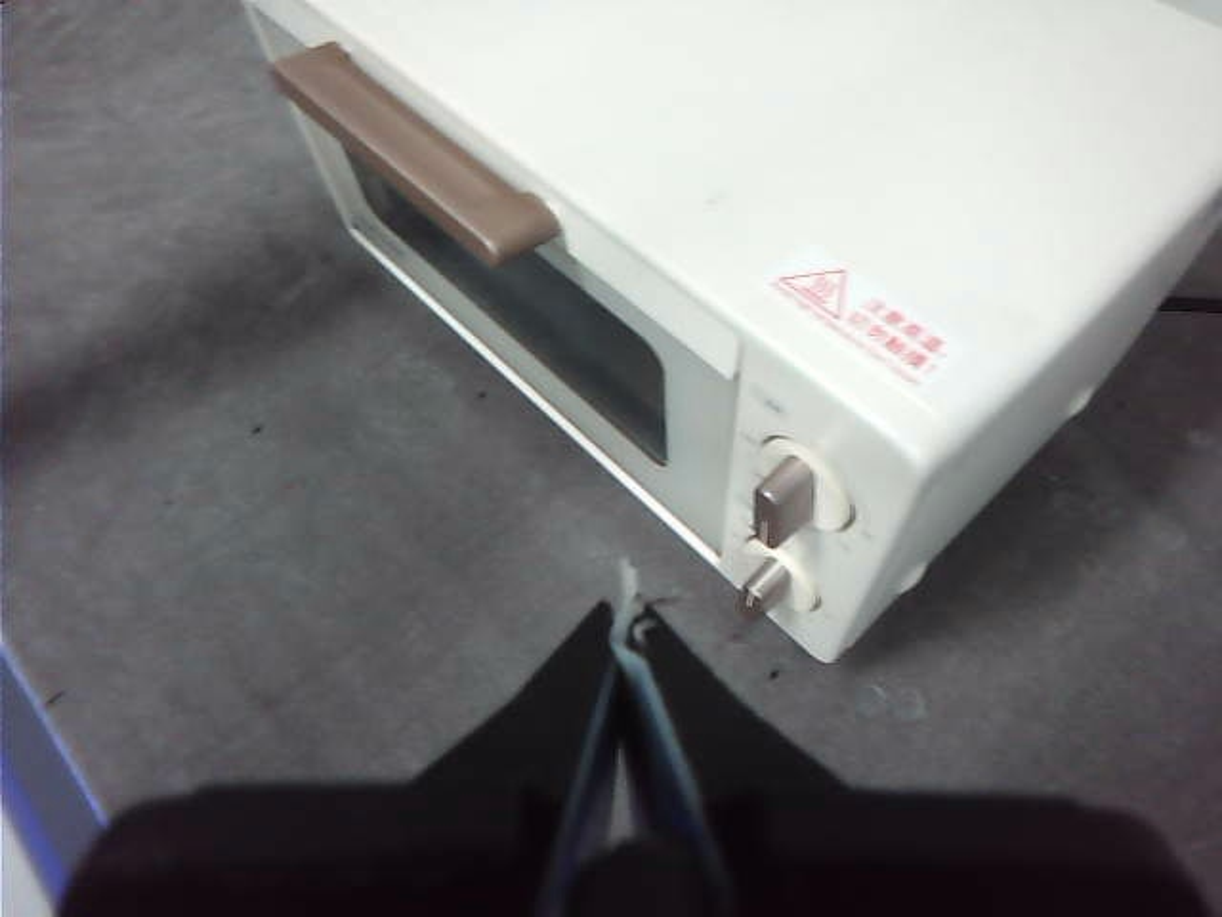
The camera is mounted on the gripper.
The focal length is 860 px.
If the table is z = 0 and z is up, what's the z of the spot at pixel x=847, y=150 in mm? 205 mm
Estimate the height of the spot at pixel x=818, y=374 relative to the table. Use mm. 203 mm
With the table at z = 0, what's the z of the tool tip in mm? 264 mm
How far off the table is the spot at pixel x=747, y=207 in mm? 204 mm
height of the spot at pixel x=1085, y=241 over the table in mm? 205 mm
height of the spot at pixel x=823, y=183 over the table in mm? 205 mm
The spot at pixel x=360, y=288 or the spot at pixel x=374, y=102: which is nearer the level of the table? the spot at pixel x=360, y=288
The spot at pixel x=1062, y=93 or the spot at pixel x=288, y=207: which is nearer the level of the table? the spot at pixel x=288, y=207
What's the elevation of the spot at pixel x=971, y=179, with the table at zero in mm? 205 mm
